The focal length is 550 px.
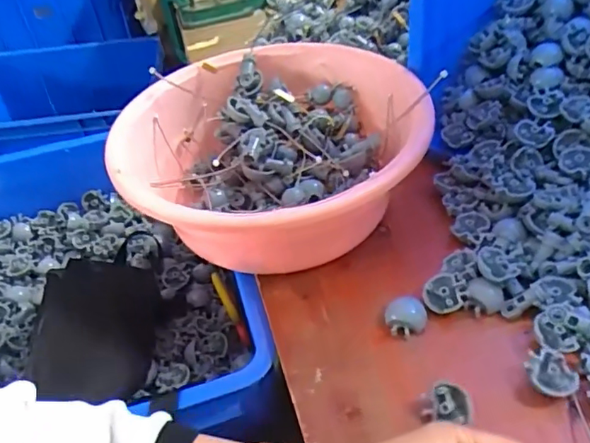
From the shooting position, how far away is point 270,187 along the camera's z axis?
0.624m

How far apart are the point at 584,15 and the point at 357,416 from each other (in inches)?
21.63

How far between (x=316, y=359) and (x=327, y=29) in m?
0.683

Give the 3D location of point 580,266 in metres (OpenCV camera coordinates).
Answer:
(0.255, 0.040, 0.488)

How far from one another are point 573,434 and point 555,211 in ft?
0.681

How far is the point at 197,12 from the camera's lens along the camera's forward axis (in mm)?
1392

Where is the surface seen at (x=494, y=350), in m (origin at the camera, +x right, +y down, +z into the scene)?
(0.172, 0.112, 0.473)

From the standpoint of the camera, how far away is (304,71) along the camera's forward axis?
746 millimetres

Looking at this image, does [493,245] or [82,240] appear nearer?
[493,245]

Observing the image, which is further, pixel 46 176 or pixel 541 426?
pixel 46 176

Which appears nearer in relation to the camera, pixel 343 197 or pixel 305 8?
pixel 343 197

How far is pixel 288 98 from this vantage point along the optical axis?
2.238 feet

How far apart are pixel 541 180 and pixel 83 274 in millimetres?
571

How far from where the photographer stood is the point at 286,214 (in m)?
0.449

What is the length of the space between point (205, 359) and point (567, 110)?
0.497 meters

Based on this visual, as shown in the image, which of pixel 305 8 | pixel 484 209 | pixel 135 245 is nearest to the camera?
pixel 484 209

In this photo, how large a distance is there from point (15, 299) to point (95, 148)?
0.260 m

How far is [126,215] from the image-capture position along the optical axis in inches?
35.20

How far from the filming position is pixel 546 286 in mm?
483

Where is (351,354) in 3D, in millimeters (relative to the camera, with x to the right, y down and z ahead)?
(50, 116, 479)

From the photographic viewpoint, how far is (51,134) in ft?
4.915

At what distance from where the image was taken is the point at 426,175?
2.163 ft

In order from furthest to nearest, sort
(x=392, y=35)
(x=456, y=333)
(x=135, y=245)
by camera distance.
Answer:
(x=392, y=35) → (x=135, y=245) → (x=456, y=333)
